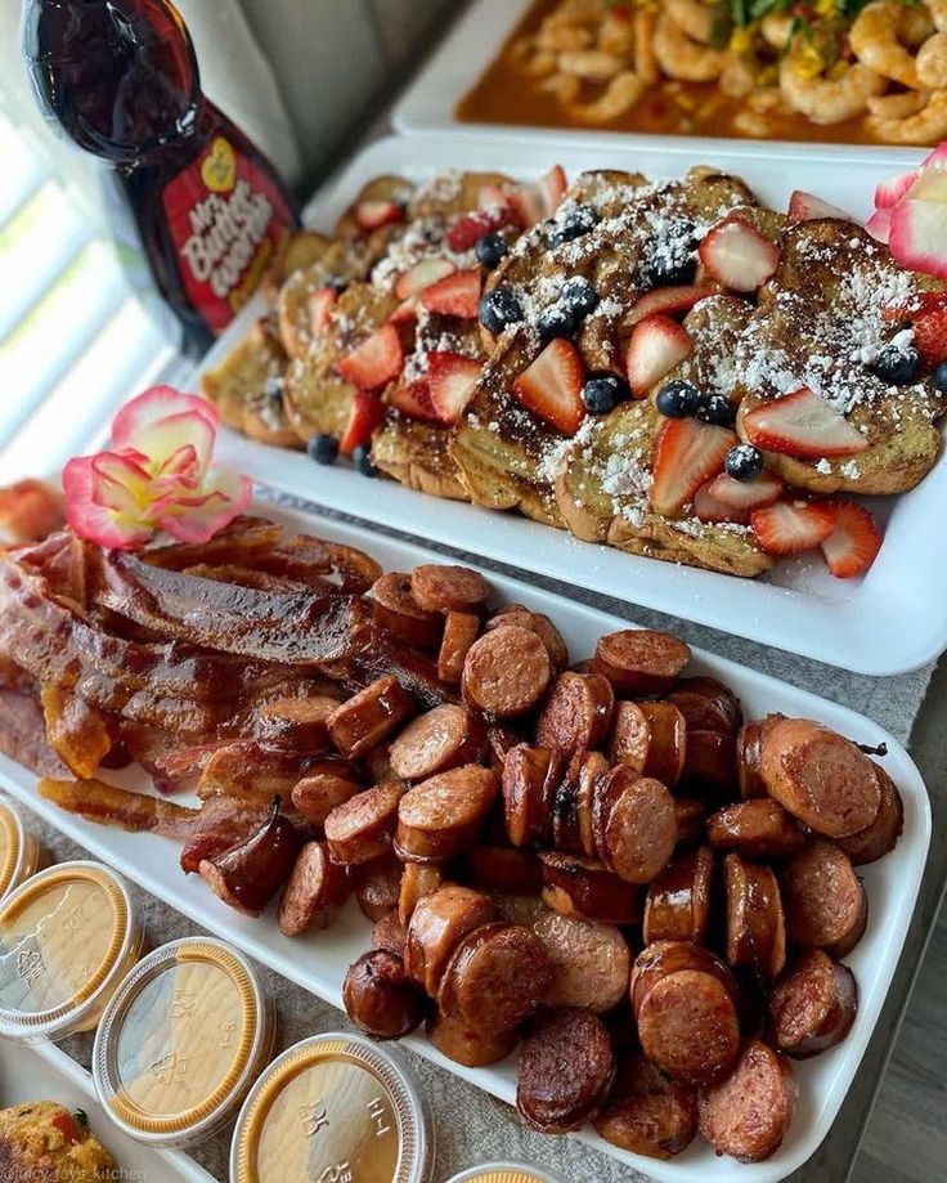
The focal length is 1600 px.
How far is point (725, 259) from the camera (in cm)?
55.5
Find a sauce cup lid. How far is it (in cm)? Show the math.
Location: (183, 1040)
Opposite edges: (134, 1136), (229, 948)
Size in the image = sqrt((229 - 134)**2 + (1136 - 948)**2) = 211 px
Actual size ~ 6.8 cm
Depth = focal length * actual size / size in the image = 1600 * 6.8 / 211 = 51.6 cm
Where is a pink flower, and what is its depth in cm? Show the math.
Location: (155, 476)
Opposite edges: (67, 519), (212, 447)
Size in the image = sqrt((212 - 67)**2 + (519 - 447)**2) = 162 px
Actual size ~ 6.1 cm
Depth = focal length * actual size / size in the image = 1600 * 6.1 / 162 = 60.2 cm
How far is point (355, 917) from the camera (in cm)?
51.8
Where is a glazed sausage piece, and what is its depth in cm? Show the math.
Location: (564, 1071)
Opposite edges: (544, 1132), (583, 1011)
Size in the image = sqrt((583 - 544)**2 + (1132 - 1011)**2) = 127 px
Actual size ~ 3.6 cm
Depth = focal length * actual size / size in the image = 1600 * 3.6 / 127 = 45.4 cm
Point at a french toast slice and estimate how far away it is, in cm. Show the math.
Location: (616, 281)
Opposite edges: (472, 497), (699, 167)
Size in the image = sqrt((699 - 472)**2 + (497 - 167)**2) = 401 px
Actual size ~ 14.3 cm
Depth = focal length * actual size / size in the image = 1600 * 14.3 / 401 = 57.1 cm
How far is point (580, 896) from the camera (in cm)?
47.1
